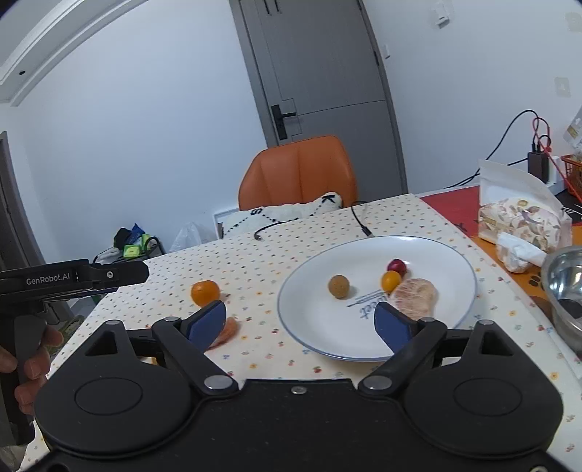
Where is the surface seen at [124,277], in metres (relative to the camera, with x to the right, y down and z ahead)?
(-0.139, 0.030, 0.183)

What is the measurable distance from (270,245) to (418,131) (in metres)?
1.30

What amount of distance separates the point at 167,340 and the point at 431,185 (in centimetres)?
159.7

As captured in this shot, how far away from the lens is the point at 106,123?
1.54 m

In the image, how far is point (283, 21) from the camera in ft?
4.47

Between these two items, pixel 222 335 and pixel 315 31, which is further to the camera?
pixel 315 31

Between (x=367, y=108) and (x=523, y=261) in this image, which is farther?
(x=367, y=108)

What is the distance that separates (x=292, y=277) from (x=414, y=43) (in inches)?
54.14

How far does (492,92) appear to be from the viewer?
26.16 inches

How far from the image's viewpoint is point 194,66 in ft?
4.79

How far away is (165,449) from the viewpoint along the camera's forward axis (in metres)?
0.03

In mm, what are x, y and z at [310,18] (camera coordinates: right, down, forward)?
(72, -1472, 1362)

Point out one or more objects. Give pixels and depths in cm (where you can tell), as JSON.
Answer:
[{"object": "brown longan", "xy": [338, 286], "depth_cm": 30.6}, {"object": "peeled mandarin", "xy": [415, 296], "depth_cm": 24.9}, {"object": "whole mandarin", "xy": [206, 292], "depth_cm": 35.7}, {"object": "yellow cherry tomato", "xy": [391, 281], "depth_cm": 28.3}, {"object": "steel bowl", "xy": [567, 287]}, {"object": "white plate", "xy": [317, 291], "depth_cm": 32.0}]

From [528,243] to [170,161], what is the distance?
196.0 cm

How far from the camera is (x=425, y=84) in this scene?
3.614ft

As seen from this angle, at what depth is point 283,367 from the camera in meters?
0.24

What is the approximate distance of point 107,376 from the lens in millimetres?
48

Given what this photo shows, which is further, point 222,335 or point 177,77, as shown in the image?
point 177,77
